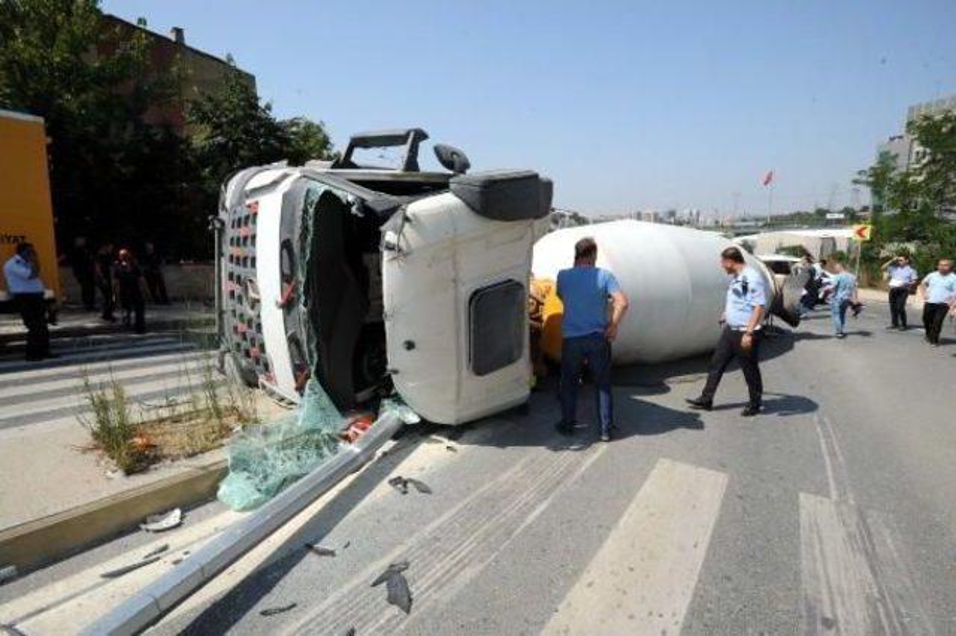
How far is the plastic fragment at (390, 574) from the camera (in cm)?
303.9
